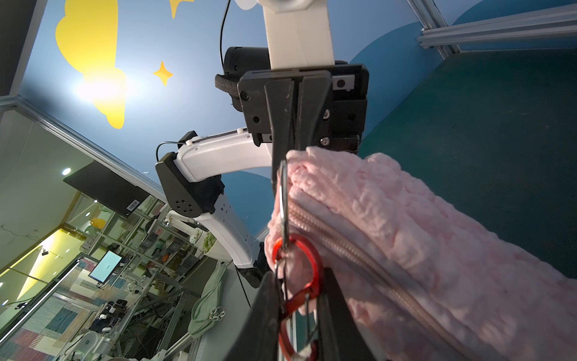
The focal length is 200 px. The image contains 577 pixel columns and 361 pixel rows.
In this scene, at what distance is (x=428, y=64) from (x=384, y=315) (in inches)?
30.21

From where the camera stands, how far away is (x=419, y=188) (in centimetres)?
10.9

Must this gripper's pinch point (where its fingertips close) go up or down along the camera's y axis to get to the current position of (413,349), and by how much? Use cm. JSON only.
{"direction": "down", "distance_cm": 1.8}

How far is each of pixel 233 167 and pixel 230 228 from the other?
0.624 feet

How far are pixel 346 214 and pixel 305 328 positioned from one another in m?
0.044

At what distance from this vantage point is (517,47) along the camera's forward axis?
437 mm

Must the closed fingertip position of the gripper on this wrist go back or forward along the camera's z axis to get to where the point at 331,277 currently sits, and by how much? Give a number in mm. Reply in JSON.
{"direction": "back", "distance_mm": 19}

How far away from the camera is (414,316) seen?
0.083 metres

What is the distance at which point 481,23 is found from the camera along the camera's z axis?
17.47 inches

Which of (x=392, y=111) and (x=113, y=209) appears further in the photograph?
(x=113, y=209)

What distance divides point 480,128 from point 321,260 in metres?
0.496

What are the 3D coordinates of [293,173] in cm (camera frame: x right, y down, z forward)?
(0.3, 0.0, 9.9)

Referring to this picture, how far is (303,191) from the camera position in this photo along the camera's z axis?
9.6 centimetres

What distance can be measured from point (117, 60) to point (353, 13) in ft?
2.389

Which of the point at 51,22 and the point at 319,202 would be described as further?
the point at 51,22

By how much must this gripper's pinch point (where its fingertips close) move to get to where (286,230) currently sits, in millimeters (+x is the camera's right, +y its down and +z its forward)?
(-1, -27, -8)

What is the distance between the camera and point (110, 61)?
0.629 metres

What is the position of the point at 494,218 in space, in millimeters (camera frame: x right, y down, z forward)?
(310, 65, 302)

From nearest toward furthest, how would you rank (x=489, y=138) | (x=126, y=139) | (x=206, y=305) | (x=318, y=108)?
(x=318, y=108), (x=489, y=138), (x=126, y=139), (x=206, y=305)

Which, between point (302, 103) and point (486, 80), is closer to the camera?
point (302, 103)

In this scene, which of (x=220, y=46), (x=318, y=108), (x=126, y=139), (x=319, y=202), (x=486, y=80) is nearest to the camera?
(x=319, y=202)

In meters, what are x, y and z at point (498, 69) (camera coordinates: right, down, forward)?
(0.468, -0.212, 0.447)

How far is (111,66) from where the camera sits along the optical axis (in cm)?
63.6

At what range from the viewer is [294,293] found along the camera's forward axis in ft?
0.266

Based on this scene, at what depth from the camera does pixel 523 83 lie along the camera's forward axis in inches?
15.20

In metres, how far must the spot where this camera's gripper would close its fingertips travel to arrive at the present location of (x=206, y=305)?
0.978

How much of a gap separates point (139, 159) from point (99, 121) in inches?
6.64
